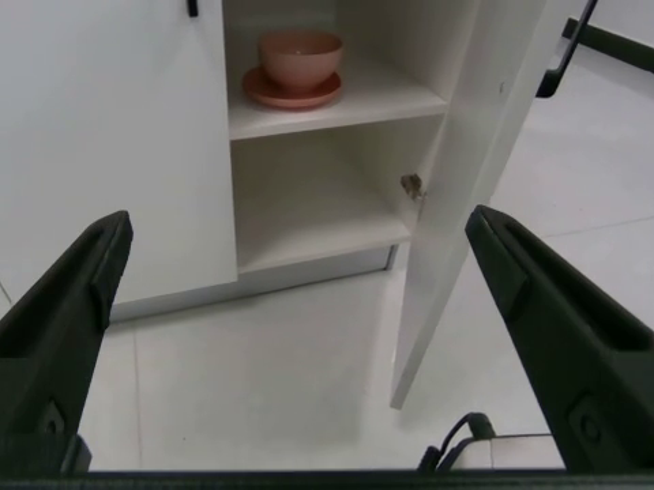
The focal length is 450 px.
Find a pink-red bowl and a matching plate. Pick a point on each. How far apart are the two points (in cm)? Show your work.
Pink-red bowl: pixel (300, 57), depth ≈ 67.6 cm
Matching plate: pixel (293, 93), depth ≈ 71.1 cm
Offset across the image ≈ 4.3 cm
Depth offset = 71.1 - 67.6 = 3.5 cm
Distance = √(offset across the image² + depth offset²) = √(4.3² + 3.5²) = 5.5 cm
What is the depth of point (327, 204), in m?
0.955
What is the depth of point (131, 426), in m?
0.737
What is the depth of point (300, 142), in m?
1.095
